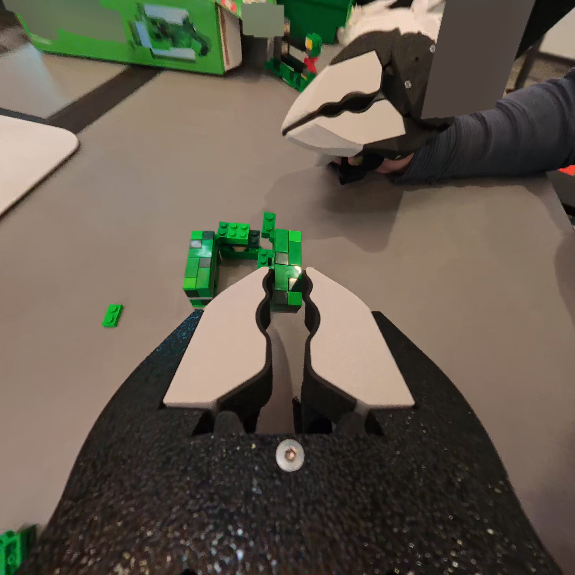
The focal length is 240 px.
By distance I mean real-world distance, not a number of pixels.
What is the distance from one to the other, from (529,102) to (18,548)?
516 millimetres

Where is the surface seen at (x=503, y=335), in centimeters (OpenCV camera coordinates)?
(17.6, 3.9, 19.7)

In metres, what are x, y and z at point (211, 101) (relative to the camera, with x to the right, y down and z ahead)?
(-0.104, -0.254, 0.329)

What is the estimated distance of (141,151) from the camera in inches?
10.34

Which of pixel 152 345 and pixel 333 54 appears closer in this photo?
pixel 152 345

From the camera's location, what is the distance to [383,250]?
0.753 feet

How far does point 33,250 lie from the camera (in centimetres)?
19.0

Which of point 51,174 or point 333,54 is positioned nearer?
point 51,174

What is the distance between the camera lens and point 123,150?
0.26m

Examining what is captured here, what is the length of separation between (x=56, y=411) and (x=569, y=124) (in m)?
0.52

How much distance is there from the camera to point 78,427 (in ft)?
0.45

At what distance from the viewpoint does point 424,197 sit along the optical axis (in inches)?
10.83

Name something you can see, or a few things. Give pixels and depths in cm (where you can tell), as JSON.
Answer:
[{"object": "green set box", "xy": [124, 31]}, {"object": "grey table", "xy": [404, 311], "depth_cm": 19.9}, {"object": "small green plate", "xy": [112, 316], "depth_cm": 16.7}, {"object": "small built model", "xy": [298, 62], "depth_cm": 36.1}, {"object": "assembly", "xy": [200, 267], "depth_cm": 16.1}, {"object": "long green Lego block", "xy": [287, 280], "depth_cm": 13.6}]

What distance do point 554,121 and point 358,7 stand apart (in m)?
0.47

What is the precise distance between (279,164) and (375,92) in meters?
0.12

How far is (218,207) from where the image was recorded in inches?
9.20

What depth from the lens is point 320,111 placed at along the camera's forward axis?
0.550ft

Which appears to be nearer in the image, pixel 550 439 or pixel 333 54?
pixel 550 439
